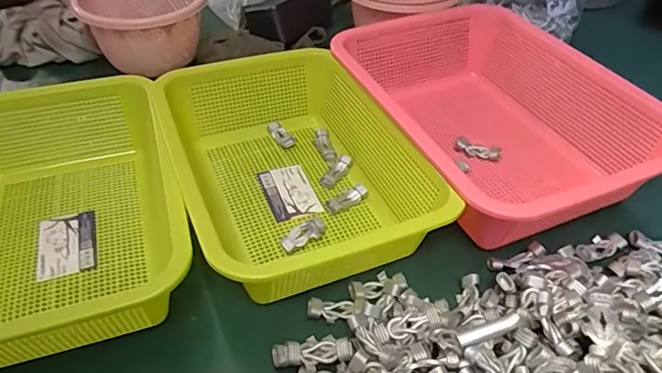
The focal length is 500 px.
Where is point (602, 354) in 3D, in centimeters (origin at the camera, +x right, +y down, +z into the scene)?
(14.6, 9.0, 27.1)

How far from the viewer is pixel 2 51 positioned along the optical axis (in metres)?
0.590

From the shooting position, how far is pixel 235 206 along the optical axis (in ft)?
1.465

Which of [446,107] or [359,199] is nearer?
[359,199]

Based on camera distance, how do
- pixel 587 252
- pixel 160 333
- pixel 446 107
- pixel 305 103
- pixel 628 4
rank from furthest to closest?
pixel 628 4, pixel 446 107, pixel 305 103, pixel 587 252, pixel 160 333

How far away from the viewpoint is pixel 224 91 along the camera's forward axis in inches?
19.73

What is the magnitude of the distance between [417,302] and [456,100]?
11.99 inches

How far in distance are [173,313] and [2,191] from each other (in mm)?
227

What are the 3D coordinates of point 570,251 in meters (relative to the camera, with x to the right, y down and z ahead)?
(0.196, 0.053, 0.412)

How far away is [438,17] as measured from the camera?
1.888 feet

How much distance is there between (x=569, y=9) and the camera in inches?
25.44

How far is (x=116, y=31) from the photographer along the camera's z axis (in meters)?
0.525

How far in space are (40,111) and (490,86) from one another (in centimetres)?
47.2

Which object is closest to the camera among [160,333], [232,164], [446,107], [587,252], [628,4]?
[160,333]

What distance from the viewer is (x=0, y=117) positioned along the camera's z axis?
0.446 meters

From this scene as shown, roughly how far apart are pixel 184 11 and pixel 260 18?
0.110 m

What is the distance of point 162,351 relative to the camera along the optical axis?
1.178 ft

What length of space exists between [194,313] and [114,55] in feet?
1.192

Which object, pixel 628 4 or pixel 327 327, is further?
pixel 628 4

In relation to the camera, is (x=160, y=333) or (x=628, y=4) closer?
(x=160, y=333)

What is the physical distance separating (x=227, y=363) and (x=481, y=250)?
221mm

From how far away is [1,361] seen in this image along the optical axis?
328 mm

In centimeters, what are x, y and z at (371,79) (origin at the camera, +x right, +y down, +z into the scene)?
(4.6, -12.1, 56.7)
